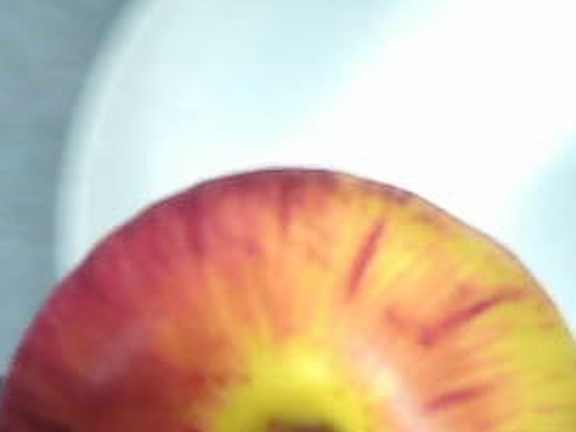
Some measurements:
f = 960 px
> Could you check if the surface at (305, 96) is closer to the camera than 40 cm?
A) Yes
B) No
A) Yes
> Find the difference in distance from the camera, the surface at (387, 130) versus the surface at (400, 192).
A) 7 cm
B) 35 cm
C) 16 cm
C) 16 cm
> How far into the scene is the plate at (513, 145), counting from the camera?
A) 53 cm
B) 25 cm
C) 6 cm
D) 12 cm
B) 25 cm
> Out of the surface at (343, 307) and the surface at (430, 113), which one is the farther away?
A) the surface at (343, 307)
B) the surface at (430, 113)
B) the surface at (430, 113)
